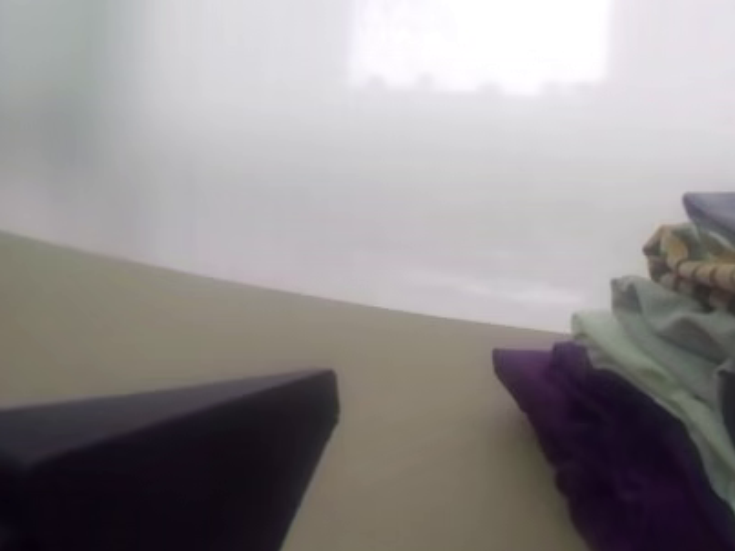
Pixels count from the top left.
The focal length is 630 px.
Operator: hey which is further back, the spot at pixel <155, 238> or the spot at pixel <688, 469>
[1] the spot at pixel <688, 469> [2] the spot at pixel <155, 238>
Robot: 2
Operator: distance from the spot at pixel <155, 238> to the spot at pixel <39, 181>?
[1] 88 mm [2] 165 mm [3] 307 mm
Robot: 3
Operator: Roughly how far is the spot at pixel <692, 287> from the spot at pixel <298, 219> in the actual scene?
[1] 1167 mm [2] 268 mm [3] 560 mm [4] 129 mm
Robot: 3
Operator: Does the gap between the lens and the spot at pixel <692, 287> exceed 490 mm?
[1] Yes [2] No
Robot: 2
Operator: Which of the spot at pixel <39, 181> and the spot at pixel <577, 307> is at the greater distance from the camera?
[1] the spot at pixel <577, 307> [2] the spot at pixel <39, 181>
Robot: 2
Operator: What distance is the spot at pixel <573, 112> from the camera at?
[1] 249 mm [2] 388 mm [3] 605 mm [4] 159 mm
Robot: 3
